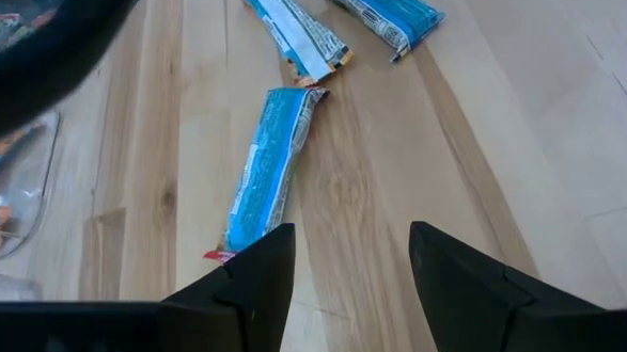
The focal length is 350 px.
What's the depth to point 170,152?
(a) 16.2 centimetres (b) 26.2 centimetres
b
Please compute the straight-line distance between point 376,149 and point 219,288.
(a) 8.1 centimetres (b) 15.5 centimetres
b
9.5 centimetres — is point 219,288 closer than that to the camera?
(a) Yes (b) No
a
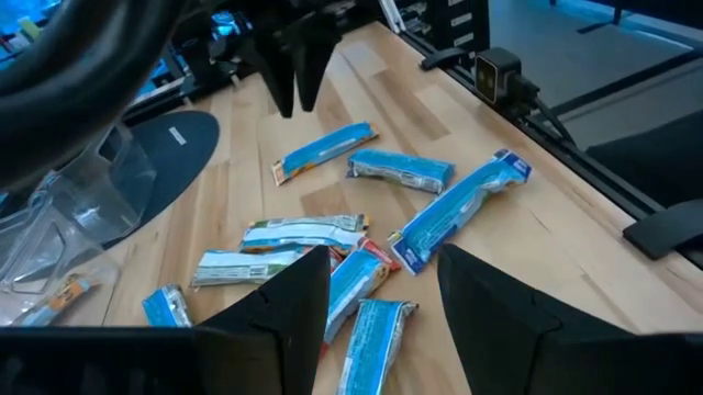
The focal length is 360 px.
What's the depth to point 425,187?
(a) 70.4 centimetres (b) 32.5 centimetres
b
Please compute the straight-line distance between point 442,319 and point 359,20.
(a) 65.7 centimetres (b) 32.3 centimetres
a
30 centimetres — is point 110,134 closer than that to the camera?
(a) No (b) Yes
a
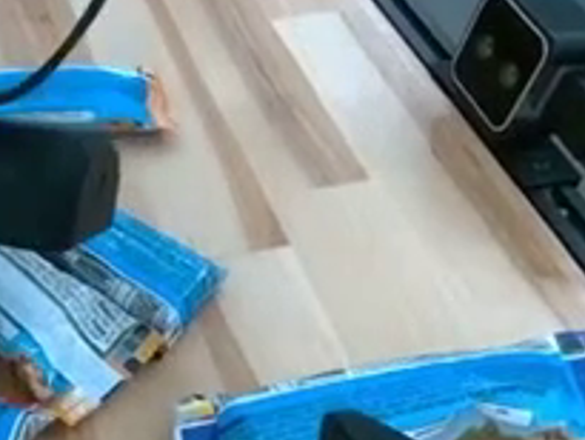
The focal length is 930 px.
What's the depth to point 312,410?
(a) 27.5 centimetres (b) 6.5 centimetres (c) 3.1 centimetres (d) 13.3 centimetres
a
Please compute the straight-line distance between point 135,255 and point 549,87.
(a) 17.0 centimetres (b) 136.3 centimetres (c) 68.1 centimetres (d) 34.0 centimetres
a
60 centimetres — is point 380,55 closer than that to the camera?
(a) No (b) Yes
b
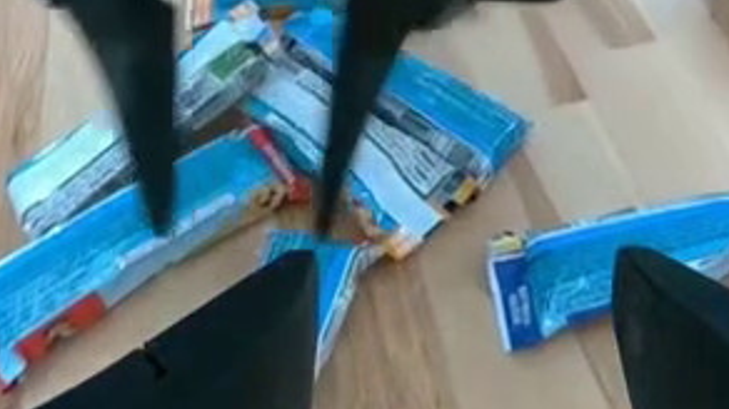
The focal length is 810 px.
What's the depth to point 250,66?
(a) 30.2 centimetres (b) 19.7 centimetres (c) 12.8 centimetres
a
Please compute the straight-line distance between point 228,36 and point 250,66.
1.7 centimetres
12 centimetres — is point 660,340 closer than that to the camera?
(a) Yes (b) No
a
